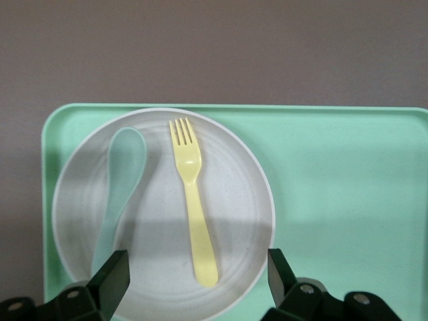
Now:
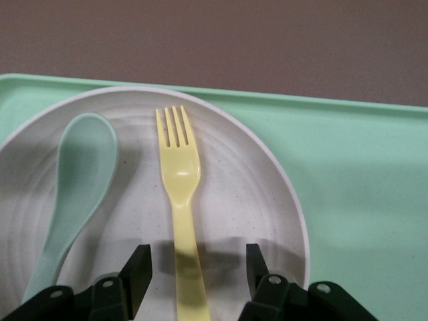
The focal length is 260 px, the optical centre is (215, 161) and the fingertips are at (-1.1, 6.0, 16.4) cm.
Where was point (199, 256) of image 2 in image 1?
[205, 217]
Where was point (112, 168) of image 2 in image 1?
[143, 162]
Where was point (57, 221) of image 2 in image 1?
[111, 198]
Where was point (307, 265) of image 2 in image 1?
[273, 219]
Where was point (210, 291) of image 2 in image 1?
[214, 242]
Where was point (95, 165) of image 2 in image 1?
[132, 161]
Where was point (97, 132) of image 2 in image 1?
[132, 139]
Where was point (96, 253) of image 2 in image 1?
[136, 219]
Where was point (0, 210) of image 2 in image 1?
[73, 194]
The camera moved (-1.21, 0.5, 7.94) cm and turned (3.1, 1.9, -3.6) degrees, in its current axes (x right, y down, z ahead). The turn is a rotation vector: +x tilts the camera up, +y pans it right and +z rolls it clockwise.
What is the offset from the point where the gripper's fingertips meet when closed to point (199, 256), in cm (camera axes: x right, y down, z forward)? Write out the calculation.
In image 1: (205, 217)
Lens distortion: small
Without the rotation = (205, 217) rotated by (-3.1, -1.9, 3.6) degrees = (192, 231)
Parallax in y = 231 − 256 = -25 px
Pixels from centre = 231 − 161 = 70 px
Depth = (focal length × move down − pixels from centre × move ahead) ÷ parallax = (260 × 0.5 − 70 × 7.94) ÷ (-25) = (130 − 555.8) ÷ (-25) = -425.8 ÷ (-25) = 17.0 cm
Right of the camera = (x − centre x) × depth ÷ focal length = (199 − 215) × 17.0 ÷ 260 = -1.0 cm
Down from the camera = (y − centre y) × depth ÷ focal length = (256 − 161) × 17.0 ÷ 260 = 6.2 cm
From the fingertips = (right, down, depth) − fingertips = (-1.0, 6.2, 17.0) − (-1.1, 6.0, 16.4) = (0.1, 0.2, 0.6) cm
Is that point where the fingertips would close? maybe
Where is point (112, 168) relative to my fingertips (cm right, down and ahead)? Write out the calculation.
In image 1: (143, 162)
Lens distortion: small
Without the rotation = (143, 162) rotated by (-3.1, -1.9, 3.6) degrees = (133, 171)
Parallax in x = 133 − 112 = 21 px
Pixels from centre = 133 − 215 = -82 px
Depth = (focal length × move right − pixels from centre × move ahead) ÷ parallax = (260 × (-1.21) − (-82) × 7.94) ÷ 21 = (-314.6 − (-651.08)) ÷ 21 = 336.48 ÷ 21 = 16.0 cm
Right of the camera = (x − centre x) × depth ÷ focal length = (112 − 215) × 16.0 ÷ 260 = -6.3 cm
Down from the camera = (y − centre y) × depth ÷ focal length = (168 − 161) × 16.0 ÷ 260 = 0.4 cm
From the fingertips = (right, down, depth) − fingertips = (-6.3, 0.4, 16.0) − (-1.1, 6.0, 16.4) = (-5.2, -5.6, -0.4) cm
Is that point where the fingertips would close? no
